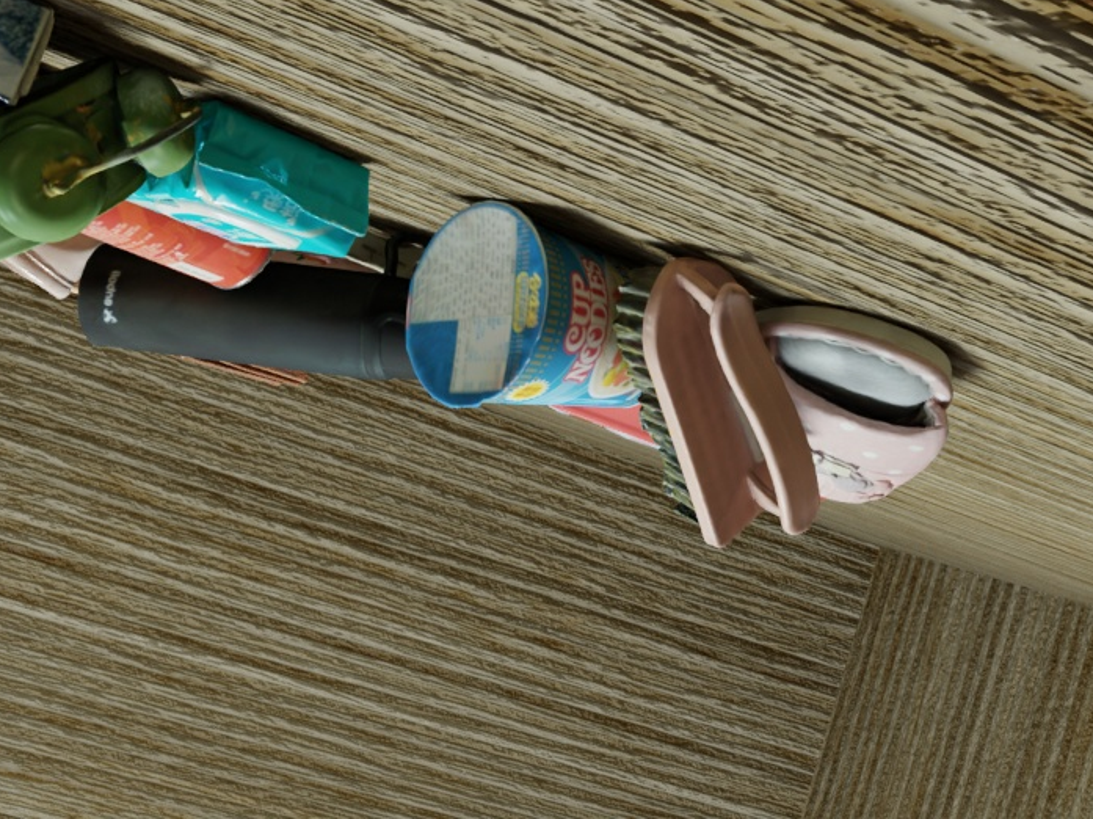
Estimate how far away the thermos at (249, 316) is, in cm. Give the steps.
Edges: (78, 292), (404, 330)
True size across the line of sight ~ 20.3 cm
Apparent size = sqrt((404 - 78)**2 + (330 - 292)**2) = 328 px
Focal length ~ 1440 px
Distance from the camera = focal length * true size / apparent size = 1440 * 20.3 / 328 = 89.1 cm
